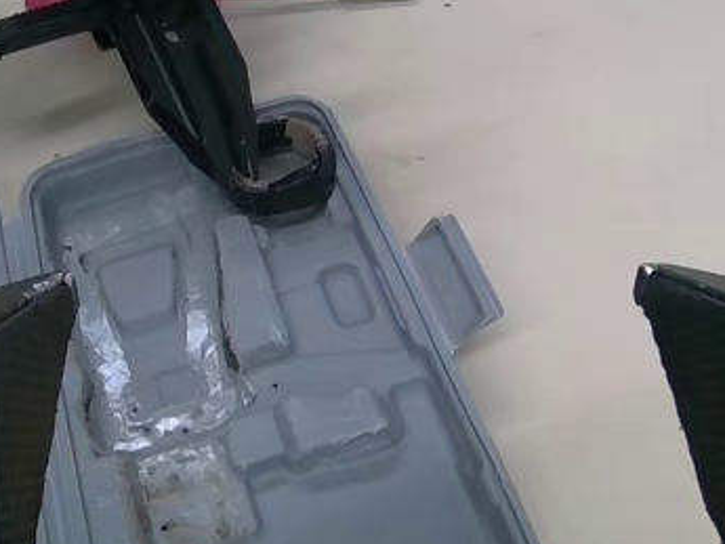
**What's the distance from my viewpoint to pixel (530, 108) (meters)? Return JSON.**
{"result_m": 0.342}

**Distance of pixel (13, 213) from the lens (meters)? Return JSON.**
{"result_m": 0.307}

**Would pixel (104, 120) be more than 0.8 m from the camera in this shot? Return JSON.**
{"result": false}

**How much distance separates the camera from pixel (251, 370) (meters)? Return JSON.**
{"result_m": 0.269}

**What is the direct line distance between pixel (232, 505) and pixel (251, 370) (meters)? Return JSON.**
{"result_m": 0.043}

**Find which of pixel (232, 505) and pixel (40, 116) lies farther from the camera. Return JSON.**
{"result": "pixel (40, 116)"}

**How far away from the viewer does pixel (146, 393) sit (meters)? Return JSON.**
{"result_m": 0.263}

**distance pixel (13, 213) and pixel (146, 393)
I need it in meters. Return JSON.**
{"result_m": 0.100}

